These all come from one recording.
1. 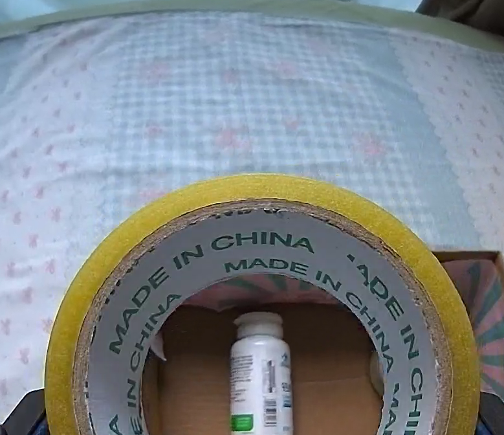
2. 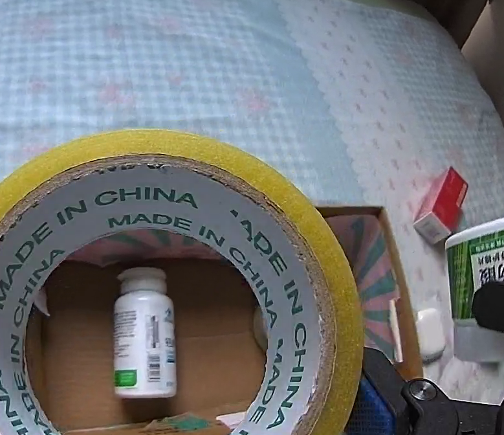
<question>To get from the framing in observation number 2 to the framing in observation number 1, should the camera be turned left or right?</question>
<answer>Left.</answer>
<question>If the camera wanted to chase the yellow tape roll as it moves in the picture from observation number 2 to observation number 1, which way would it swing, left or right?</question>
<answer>Right.</answer>
